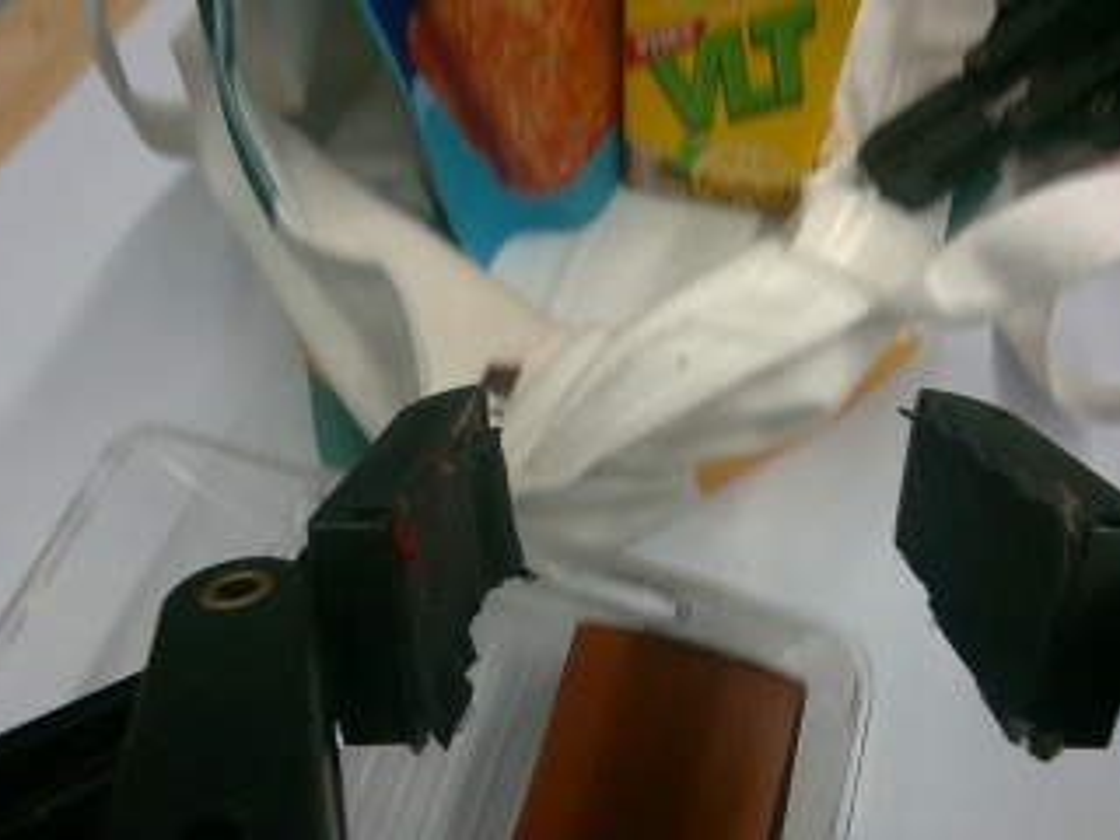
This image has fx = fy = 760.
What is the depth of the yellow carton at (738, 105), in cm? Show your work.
Real size ≈ 6.3 cm
Endpoints: (624, 105), (827, 105)
Size in pixels = 827 - 624 = 203 px
Depth = focal length · real size / size in pixels = 760 · 6.3 / 203 = 23.6 cm
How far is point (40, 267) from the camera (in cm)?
26.9
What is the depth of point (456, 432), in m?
0.091
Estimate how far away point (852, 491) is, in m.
0.232
